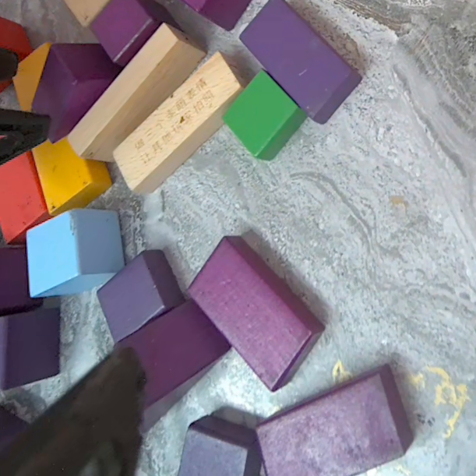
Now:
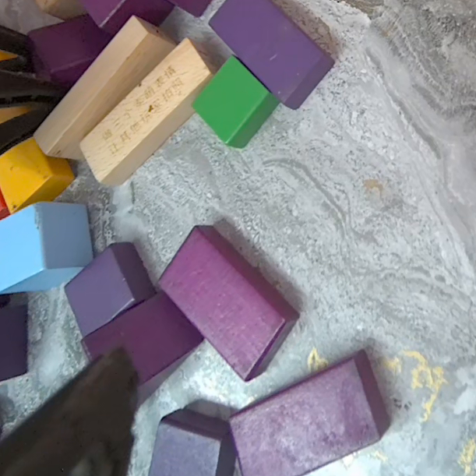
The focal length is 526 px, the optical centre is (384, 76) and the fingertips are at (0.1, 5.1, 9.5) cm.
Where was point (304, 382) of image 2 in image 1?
[329, 394]
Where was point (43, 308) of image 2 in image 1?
[75, 311]
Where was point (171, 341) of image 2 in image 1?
[199, 349]
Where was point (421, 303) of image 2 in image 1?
[445, 320]
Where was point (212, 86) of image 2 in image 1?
[242, 99]
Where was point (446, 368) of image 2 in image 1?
[470, 385]
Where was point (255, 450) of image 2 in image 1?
[280, 460]
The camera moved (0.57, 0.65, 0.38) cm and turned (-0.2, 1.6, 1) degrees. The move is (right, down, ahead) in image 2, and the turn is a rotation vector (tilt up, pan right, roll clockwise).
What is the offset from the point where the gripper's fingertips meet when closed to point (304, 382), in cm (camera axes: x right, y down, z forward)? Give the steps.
Match in image 1: (329, 394)
Lens distortion: small
With the camera's turn undone = (329, 394) rotated by (0.2, -1.6, -1) degrees = (320, 394)
Disparity in x = 320 − 304 = 16 px
Pixels from centre = 320 − 384 = -64 px
Depth = (focal length × move right − pixels from centre × move ahead) ÷ disparity = (526 × 0.57 − (-64) × 0.38) ÷ 16 = (299.82 − (-24.32)) ÷ 16 = 324.14 ÷ 16 = 20.3 cm
Right of the camera ≈ -3.1 cm
Down from the camera ≈ 11.1 cm
From the fingertips = (right, down, depth) − fingertips = (-3.1, 11.1, 20.3) − (0.1, 5.1, 9.5) = (-3.2, 6.0, 10.8) cm
Would closing now pinch that exact spot? no
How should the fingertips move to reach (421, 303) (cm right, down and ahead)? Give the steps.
Match in image 1: (445, 320)
Lens distortion: small
With the camera's turn undone = (445, 320) rotated by (0.2, -1.6, -1) degrees = (434, 316)
Disparity in x = 434 − 421 = 13 px
Pixels from centre = 434 − 384 = 50 px
Depth = (focal length × move right − pixels from centre × move ahead) ÷ disparity = (526 × 0.57 − 50 × 0.38) ÷ 13 = (299.82 − 19) ÷ 13 = 280.82 ÷ 13 = 21.6 cm
Right of the camera ≈ 1.5 cm
Down from the camera ≈ 8.7 cm
From the fingertips = (right, down, depth) − fingertips = (1.5, 8.7, 21.6) − (0.1, 5.1, 9.5) = (1.4, 3.6, 12.1) cm
Would closing now pinch that exact spot? no
